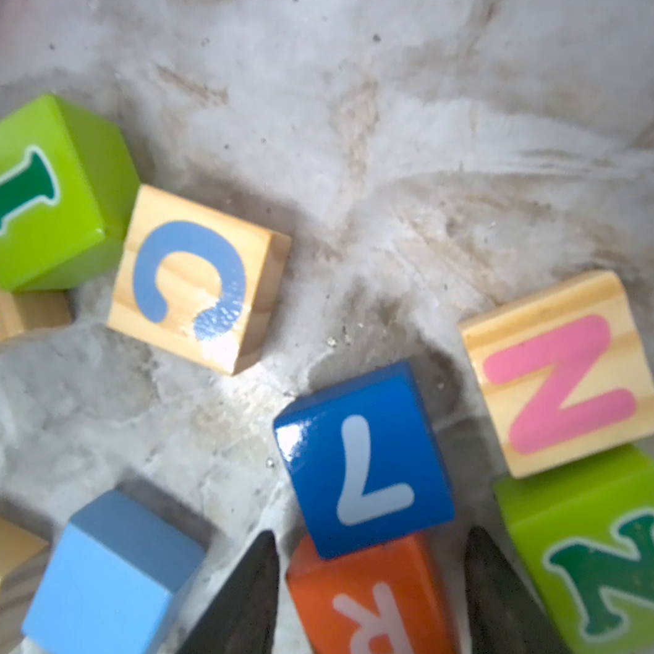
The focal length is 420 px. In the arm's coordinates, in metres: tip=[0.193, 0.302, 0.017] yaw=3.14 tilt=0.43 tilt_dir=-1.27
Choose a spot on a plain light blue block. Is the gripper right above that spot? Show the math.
Plain light blue block: at (115, 583)
Going straight down, the gripper lands at: (374, 552)
Error right in the picture ≈ -0.057 m
Error up in the picture ≈ -0.005 m
Picture right, in the arm's axes = (cos(yaw), sin(yaw)) = (cos(3.14), sin(3.14)) = (-1.000, 0.002)
Picture up, in the arm's axes = (-sin(yaw), cos(yaw)) = (-0.002, -1.000)
Move = error right × picture right + error up × picture up = -0.057 × (-1.000, 0.002) + (-0.005) × (-0.002, -1.000) = (0.057, 0.005) m
New position = tip + move = (0.193, 0.302) + (0.057, 0.005) = (0.250, 0.307) m
Distance to move = √(0.057² + 0.005²) = 0.057 m
Lined up (within 0.02 m)? 0.057 ≥ 0.02, so no
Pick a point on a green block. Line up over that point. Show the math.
Green block: at (610, 564)
Going straight down, the gripper lands at: (374, 552)
Error right in the picture ≈ 0.045 m
Error up in the picture ≈ 0.009 m, ignoring height (the point only appears below the landing spot because of the viewpoint)
Picture right, in the arm's axes = (cos(yaw), sin(yaw)) = (cos(3.14), sin(3.14)) = (-1.000, 0.002)
Picture up, in the arm's axes = (-sin(yaw), cos(yaw)) = (-0.002, -1.000)
Move = error right × picture right + error up × picture up = 0.045 × (-1.000, 0.002) + 0.009 × (-0.002, -1.000) = (-0.045, -0.009) m
New position = tip + move = (0.193, 0.302) + (-0.045, -0.009) = (0.148, 0.293) m
Distance to move = √((-0.045)² + (-0.009)²) = 0.046 m
Lined up already (within 0.02 m)? 0.046 ≥ 0.02, so no
